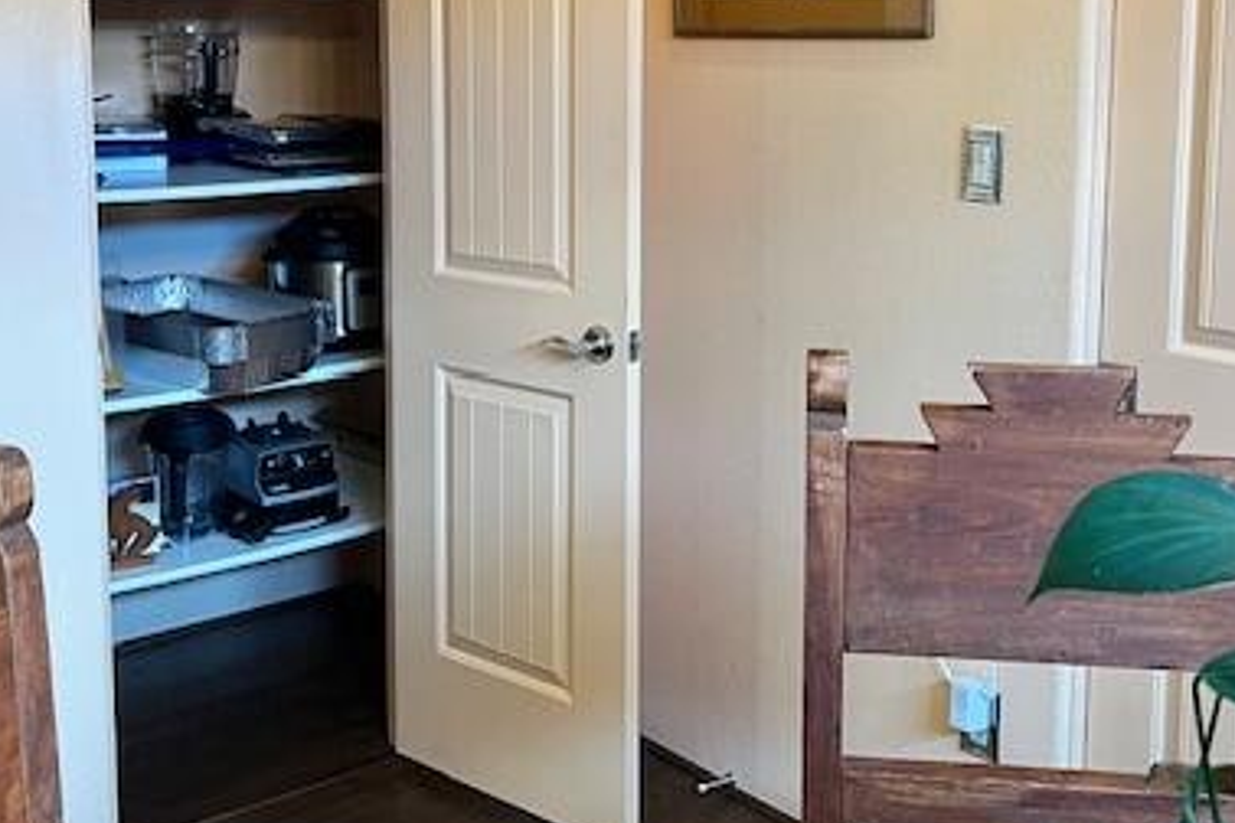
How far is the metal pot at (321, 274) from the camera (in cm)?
337.1
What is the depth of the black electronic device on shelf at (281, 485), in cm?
332.6
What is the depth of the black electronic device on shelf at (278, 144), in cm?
326.4
